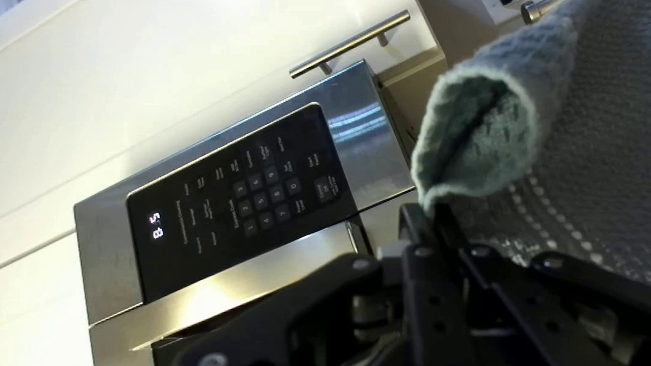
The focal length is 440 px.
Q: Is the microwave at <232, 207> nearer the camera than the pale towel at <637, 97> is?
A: no
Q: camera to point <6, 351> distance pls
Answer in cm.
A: 60.5cm
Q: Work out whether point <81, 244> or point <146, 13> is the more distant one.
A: point <146, 13>
